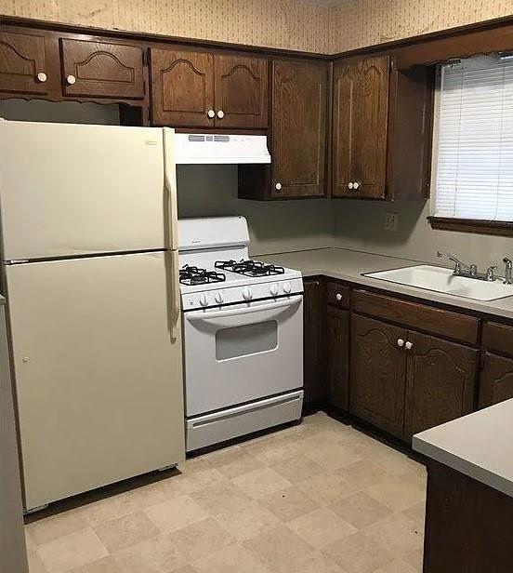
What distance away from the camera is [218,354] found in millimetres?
3100

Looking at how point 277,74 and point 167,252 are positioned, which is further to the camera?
point 277,74

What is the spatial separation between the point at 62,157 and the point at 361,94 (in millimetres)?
1818

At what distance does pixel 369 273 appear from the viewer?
11.0 feet

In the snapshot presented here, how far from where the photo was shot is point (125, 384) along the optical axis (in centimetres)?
276

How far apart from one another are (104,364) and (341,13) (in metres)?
2.55

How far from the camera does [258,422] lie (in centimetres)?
329

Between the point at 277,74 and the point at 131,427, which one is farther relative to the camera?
the point at 277,74

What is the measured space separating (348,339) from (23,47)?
85.2 inches

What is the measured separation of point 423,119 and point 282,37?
0.96 meters

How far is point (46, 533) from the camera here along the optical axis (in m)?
2.53

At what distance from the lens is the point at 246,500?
2.75m

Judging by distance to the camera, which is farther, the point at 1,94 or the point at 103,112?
the point at 103,112

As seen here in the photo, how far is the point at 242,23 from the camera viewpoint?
342 cm

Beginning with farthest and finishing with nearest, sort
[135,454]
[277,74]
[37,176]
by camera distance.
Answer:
[277,74], [135,454], [37,176]

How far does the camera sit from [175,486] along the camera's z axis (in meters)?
2.88

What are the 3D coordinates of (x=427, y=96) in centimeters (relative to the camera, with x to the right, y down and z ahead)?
(97, -108, 344)

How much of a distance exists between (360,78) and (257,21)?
0.67 m

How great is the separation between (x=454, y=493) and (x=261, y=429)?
2122mm

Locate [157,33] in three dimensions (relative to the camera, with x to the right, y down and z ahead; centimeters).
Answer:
(-51, -129, 312)

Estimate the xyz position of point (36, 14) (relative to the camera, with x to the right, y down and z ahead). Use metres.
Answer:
(-1.02, -1.27, 2.83)

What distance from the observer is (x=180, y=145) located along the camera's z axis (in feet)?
10.3

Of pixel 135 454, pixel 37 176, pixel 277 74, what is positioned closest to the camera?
pixel 37 176
